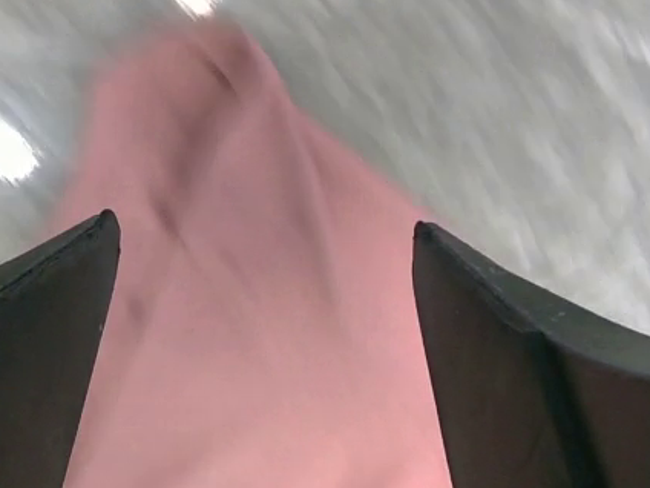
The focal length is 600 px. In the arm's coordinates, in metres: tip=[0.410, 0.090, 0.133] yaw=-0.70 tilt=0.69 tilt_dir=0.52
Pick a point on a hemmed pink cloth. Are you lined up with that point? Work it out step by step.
Hemmed pink cloth: at (261, 387)
Going straight down, the gripper lands at: (202, 135)
Offset right in the picture ≈ 0.026 m
Offset up in the picture ≈ -0.131 m
Picture right, in the arm's axes = (cos(yaw), sin(yaw)) = (cos(-0.70), sin(-0.70)) = (0.765, -0.644)
Picture up, in the arm's axes = (-sin(yaw), cos(yaw)) = (0.644, 0.765)
Move = offset right * picture right + offset up * picture up = 0.026 * (0.765, -0.644) + (-0.131) * (0.644, 0.765) = (-0.064, -0.117) m
Goal = tip + move = (0.410, 0.090) + (-0.064, -0.117) = (0.346, -0.027) m
Distance to move = sqrt((-0.064)^2 + (-0.117)^2) = 0.133 m
Lined up (within 0.02 m)? 0.133 >= 0.02, so no
